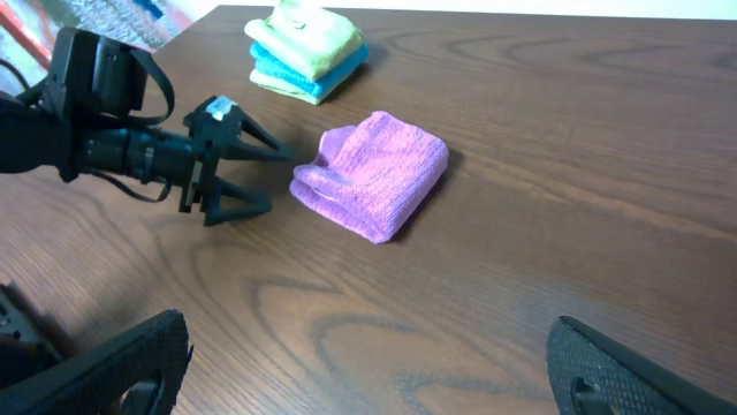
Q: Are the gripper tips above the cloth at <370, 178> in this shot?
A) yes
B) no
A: B) no
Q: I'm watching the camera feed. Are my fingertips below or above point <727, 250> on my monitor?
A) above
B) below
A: B) below
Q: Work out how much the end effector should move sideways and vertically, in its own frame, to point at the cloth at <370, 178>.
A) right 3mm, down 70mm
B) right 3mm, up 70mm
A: A) right 3mm, down 70mm
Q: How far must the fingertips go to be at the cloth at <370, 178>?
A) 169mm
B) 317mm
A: B) 317mm
